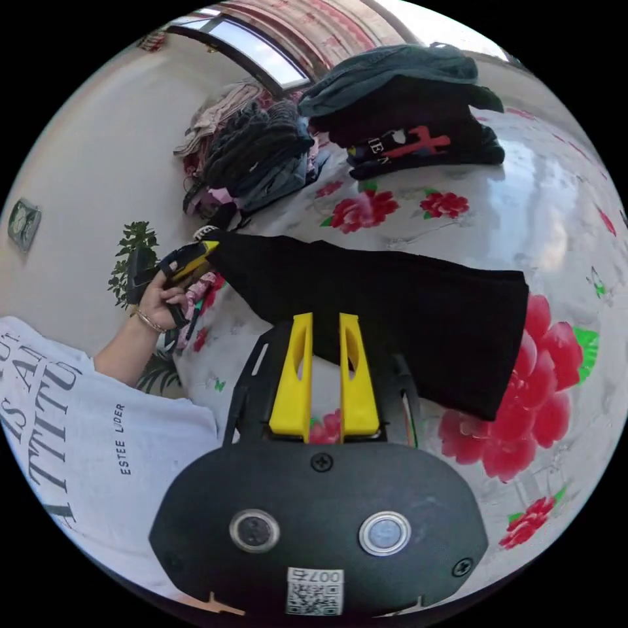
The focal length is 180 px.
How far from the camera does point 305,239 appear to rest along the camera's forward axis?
1.452 feet

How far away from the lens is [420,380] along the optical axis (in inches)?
7.28

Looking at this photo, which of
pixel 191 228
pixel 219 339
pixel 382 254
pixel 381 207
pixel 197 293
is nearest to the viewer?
pixel 382 254

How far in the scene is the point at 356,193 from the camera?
16.14 inches

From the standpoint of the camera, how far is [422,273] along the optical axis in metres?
0.231

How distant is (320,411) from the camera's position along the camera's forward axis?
248 mm

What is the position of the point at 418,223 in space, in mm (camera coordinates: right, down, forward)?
(195, -174, 275)

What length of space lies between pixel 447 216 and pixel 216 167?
0.738 m

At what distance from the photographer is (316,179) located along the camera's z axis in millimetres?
581

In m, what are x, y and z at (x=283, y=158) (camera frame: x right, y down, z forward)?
(-0.103, -0.573, 0.503)

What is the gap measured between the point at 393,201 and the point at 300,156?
0.450m

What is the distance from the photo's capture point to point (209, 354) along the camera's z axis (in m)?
0.490

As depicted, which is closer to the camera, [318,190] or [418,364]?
[418,364]

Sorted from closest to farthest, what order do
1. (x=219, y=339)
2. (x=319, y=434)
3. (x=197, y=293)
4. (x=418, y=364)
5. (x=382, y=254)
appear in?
(x=418, y=364) < (x=319, y=434) < (x=382, y=254) < (x=219, y=339) < (x=197, y=293)

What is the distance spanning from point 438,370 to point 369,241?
25.5 cm

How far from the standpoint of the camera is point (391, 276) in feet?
0.847

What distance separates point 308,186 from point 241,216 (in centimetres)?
46.5

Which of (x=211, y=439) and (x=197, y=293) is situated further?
(x=197, y=293)

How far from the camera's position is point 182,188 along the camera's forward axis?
1.006 metres

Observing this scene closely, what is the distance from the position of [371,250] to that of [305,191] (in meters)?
0.454

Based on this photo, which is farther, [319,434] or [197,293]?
[197,293]

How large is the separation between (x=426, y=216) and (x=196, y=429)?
25.03 inches

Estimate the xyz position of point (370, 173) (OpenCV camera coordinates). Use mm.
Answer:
(157, -392, 389)
